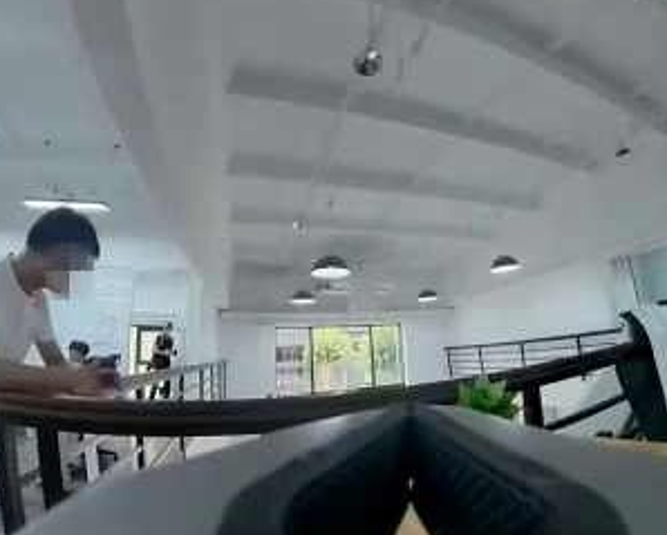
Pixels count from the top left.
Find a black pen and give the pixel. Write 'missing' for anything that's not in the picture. missing
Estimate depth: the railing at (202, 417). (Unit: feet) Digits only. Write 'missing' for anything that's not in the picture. 2.7
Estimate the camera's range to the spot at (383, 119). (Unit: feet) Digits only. 11.8
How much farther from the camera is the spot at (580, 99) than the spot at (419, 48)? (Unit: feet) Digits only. 2.5
